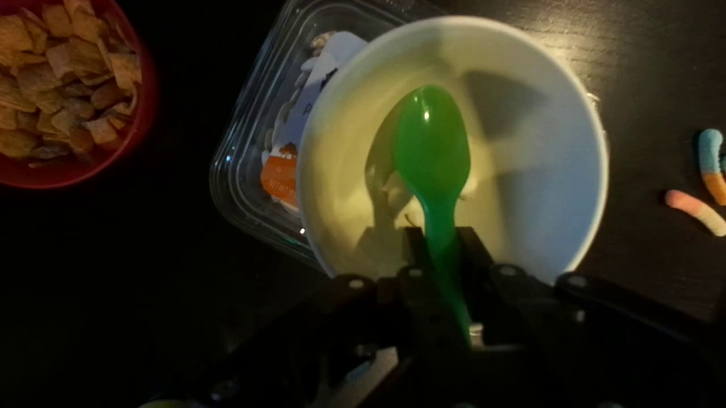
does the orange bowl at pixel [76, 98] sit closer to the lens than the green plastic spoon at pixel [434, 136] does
No.
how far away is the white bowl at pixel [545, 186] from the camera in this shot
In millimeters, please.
174 mm.
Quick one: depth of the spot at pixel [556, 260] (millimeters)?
164 mm.
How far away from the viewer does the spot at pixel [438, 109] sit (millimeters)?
160 mm.
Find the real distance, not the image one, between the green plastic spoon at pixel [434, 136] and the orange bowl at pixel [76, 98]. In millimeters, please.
208 mm.
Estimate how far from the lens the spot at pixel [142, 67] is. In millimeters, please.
223 mm.
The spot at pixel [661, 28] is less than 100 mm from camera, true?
No.
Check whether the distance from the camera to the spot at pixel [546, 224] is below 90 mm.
No.
